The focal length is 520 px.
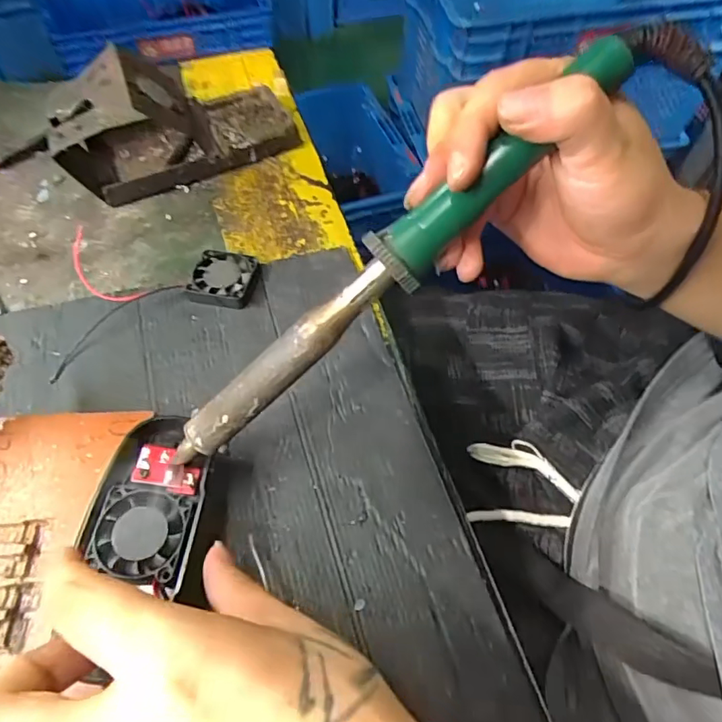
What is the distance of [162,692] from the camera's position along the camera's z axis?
0.484ft

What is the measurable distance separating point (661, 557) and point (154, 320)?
1.106 feet

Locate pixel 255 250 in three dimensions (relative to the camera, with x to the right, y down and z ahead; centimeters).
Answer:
(-7.7, -8.1, 38.3)

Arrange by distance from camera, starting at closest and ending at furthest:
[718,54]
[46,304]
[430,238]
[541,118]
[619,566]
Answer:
[541,118] < [430,238] < [619,566] < [46,304] < [718,54]

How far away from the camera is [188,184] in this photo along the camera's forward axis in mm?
417

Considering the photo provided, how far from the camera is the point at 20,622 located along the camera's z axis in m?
0.237

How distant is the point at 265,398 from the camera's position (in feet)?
0.785

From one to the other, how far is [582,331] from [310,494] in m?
0.246

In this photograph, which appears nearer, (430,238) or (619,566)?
(430,238)

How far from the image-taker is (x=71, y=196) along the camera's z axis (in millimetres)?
407

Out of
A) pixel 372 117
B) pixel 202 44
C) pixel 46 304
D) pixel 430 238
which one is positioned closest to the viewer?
pixel 430 238

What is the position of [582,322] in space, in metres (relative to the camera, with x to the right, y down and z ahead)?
(0.170, -0.030, 0.403)

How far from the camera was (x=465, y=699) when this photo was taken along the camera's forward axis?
237mm

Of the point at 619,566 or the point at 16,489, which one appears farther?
the point at 619,566

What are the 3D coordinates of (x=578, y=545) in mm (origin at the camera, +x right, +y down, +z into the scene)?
(137, 116, 329)

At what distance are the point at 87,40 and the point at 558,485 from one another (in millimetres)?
1510

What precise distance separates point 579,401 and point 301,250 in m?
0.225

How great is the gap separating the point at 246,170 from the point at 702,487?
0.387 metres

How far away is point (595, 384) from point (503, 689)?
0.698ft

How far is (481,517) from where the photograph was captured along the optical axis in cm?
37.0

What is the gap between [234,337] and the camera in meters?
0.339

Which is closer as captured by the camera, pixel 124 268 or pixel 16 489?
pixel 16 489

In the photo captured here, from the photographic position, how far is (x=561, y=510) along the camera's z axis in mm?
355
